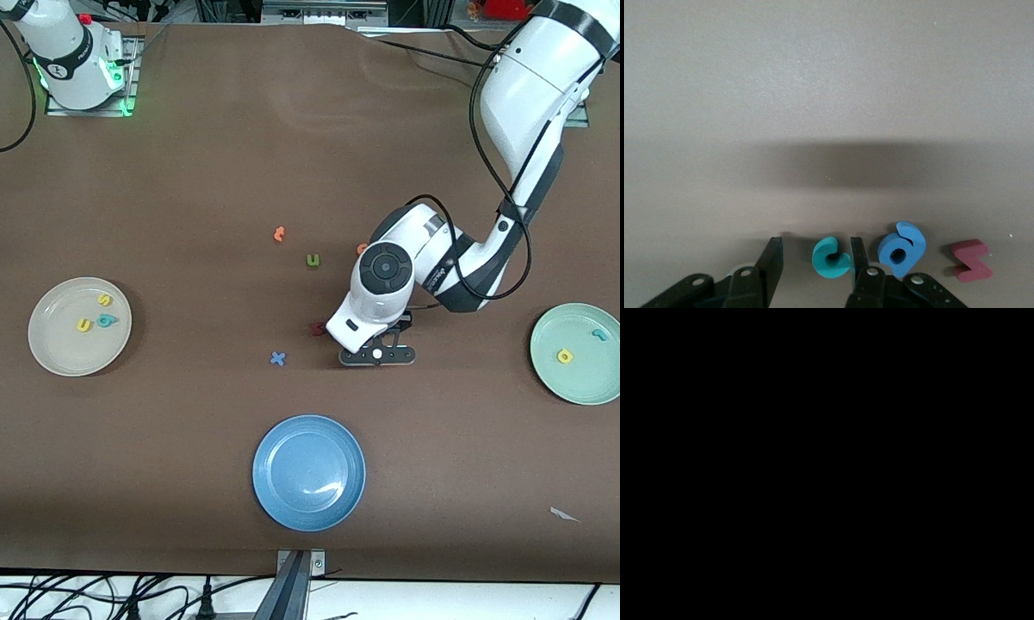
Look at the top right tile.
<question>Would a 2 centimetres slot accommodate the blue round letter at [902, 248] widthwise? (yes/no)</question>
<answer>no</answer>
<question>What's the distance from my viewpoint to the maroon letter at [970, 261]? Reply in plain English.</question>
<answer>Somewhere near 15.9 centimetres.</answer>
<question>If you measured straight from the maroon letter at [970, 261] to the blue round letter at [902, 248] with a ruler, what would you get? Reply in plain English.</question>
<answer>About 4.6 centimetres apart.</answer>
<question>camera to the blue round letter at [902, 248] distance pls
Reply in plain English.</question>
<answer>About 15.8 centimetres.</answer>
